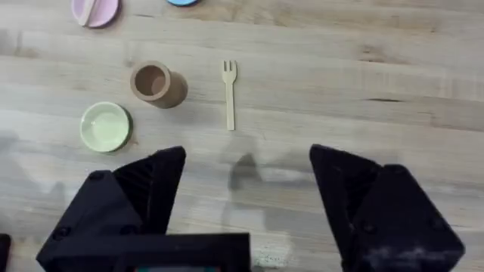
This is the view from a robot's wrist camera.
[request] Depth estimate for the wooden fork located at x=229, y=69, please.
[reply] 43.5 cm
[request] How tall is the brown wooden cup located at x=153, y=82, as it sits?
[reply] 5.6 cm
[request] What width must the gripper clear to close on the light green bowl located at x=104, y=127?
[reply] 8.0 cm
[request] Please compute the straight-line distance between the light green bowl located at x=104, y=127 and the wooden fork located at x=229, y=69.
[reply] 21.8 cm
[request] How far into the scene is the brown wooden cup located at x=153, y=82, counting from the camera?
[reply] 42.6 cm
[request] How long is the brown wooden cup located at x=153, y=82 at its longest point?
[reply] 8.2 cm
